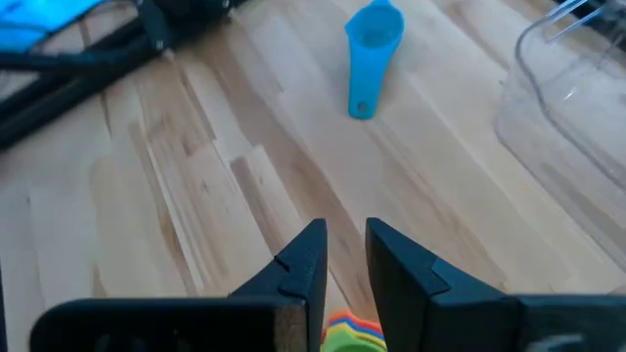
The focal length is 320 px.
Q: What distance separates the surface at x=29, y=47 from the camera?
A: about 0.533 m
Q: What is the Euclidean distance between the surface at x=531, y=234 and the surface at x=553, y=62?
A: about 0.186 m
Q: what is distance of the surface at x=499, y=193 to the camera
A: about 0.297 m
